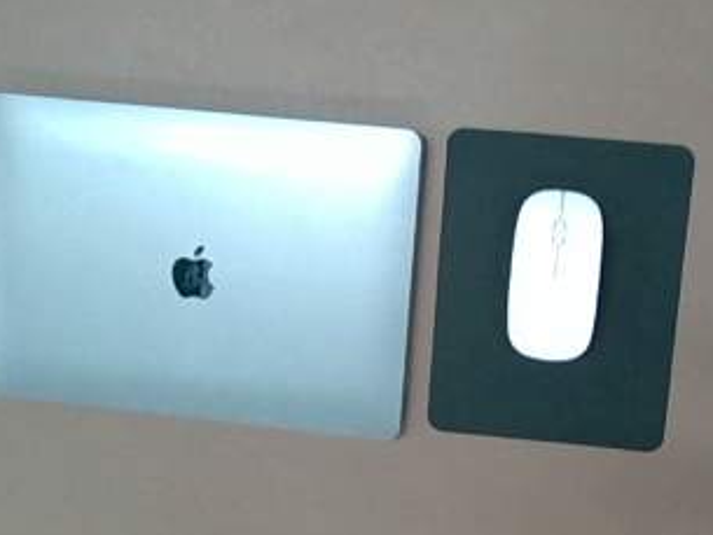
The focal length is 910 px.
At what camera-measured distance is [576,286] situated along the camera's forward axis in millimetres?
584

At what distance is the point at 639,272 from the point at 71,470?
0.431 meters

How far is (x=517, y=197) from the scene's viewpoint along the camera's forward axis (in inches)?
23.64

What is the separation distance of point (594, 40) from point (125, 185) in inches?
12.99

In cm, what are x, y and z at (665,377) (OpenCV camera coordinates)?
(20.8, 7.4, 58.8)

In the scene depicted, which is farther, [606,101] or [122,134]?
[122,134]

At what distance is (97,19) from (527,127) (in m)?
0.298

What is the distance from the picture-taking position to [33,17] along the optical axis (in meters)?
0.669

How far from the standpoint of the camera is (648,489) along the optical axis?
596mm

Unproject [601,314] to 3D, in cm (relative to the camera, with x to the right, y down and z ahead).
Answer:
(16.5, 3.1, 59.3)

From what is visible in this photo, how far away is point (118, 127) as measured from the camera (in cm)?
65.5

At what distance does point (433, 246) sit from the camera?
2.023 ft

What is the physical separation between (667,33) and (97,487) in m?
0.510

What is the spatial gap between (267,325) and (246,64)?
0.176 meters

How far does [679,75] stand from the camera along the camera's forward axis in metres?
0.572

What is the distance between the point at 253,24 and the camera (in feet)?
2.081

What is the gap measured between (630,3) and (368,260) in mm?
239

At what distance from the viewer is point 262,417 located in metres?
0.649

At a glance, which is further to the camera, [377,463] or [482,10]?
[377,463]

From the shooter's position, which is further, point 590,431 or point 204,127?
point 204,127

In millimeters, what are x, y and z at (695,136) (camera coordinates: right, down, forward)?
(221, -87, 573)
